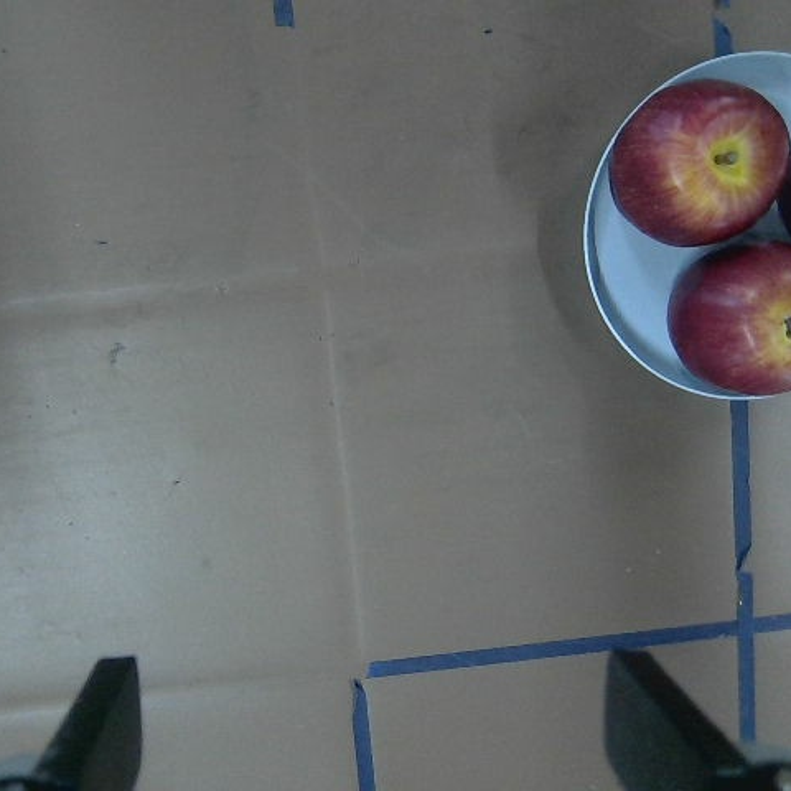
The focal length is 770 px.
- What's the straight-line gap from fingertip to the plate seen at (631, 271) in centimeters? Reply in plain English.
- About 33.3 cm.
- Where is the apple seen at (701, 155) left-right relative to the gripper fingers, and how far in centimeters? Reply in plain English.
- Something like 16.5 cm to the right.
- In the direction the gripper is pointing, how far off is the apple seen at (701, 155) in centimeters? Reply in plain English.
- 20.9 cm forward.
